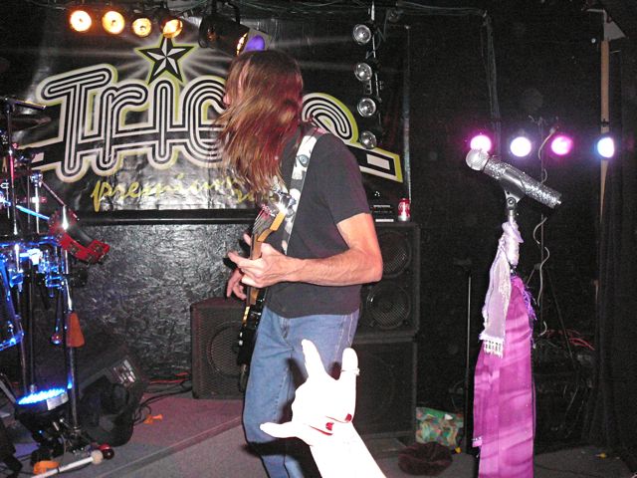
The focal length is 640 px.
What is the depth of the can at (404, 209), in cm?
338.0
